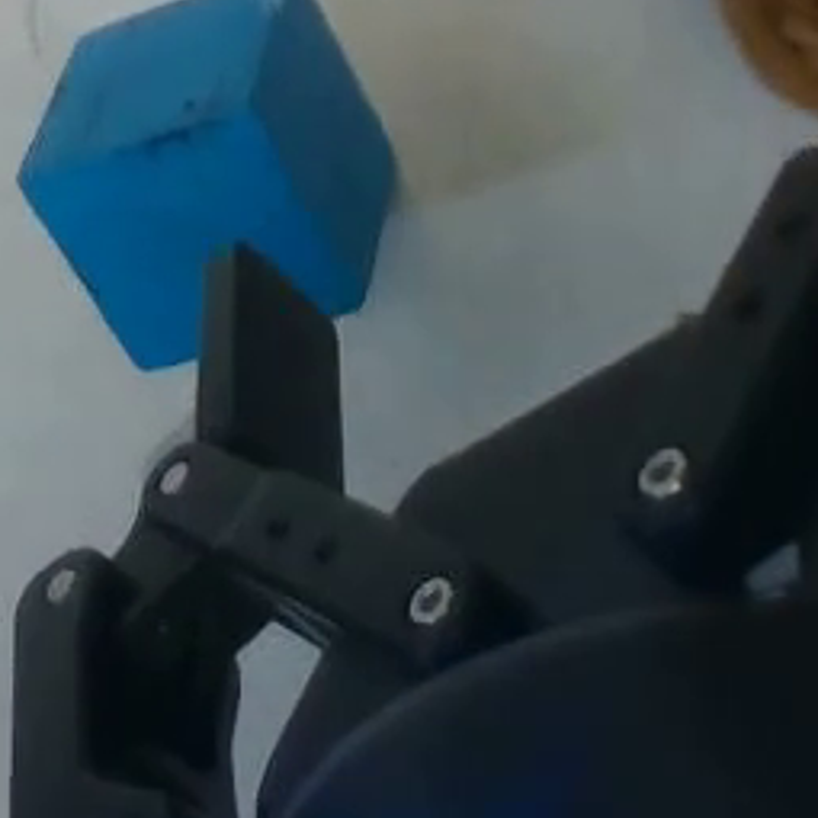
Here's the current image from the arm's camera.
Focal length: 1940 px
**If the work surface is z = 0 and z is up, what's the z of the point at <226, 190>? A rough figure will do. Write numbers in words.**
five centimetres

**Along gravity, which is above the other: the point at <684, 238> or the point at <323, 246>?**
the point at <323, 246>

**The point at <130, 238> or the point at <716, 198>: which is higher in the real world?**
the point at <130, 238>

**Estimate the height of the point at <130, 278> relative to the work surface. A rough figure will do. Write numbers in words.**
five centimetres

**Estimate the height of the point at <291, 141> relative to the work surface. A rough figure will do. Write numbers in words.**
four centimetres

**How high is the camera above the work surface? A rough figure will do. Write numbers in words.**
thirty-three centimetres

